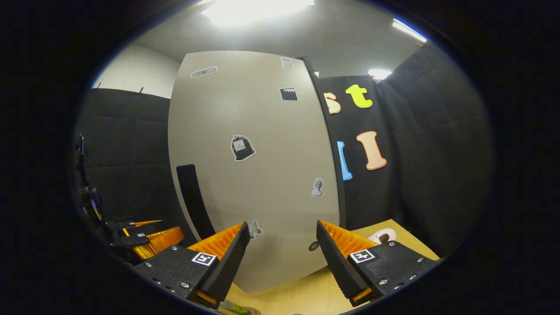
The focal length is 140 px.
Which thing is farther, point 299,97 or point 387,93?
point 387,93

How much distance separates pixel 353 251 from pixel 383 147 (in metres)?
0.997

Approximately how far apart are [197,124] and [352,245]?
0.892 ft

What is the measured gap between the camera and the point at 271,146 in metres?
0.264

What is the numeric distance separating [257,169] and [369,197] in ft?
2.877

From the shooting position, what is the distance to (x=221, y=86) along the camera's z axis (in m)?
0.221

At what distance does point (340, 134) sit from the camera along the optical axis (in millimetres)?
914

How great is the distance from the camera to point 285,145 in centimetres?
27.9

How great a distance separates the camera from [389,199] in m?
0.721

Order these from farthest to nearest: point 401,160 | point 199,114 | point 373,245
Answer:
point 401,160, point 199,114, point 373,245

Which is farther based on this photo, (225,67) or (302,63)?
(302,63)

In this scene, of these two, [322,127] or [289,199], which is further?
[322,127]

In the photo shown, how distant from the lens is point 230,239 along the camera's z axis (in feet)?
0.337

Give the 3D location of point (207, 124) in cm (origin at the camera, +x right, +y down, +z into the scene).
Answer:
(-12.4, -7.1, 20.8)

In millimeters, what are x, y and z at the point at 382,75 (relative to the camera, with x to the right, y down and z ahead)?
(922, -879, 779)

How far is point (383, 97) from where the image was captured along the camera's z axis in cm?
81.4

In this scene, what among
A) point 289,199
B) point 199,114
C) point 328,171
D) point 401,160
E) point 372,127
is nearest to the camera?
point 199,114

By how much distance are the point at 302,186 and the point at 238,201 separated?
13.7 centimetres

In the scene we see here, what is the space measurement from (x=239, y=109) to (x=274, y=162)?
0.434 ft

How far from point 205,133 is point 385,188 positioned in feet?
3.398

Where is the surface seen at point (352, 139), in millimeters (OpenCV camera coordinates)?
(507, -170, 883)

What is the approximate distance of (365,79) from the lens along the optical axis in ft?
2.998

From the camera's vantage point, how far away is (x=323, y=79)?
1033 millimetres
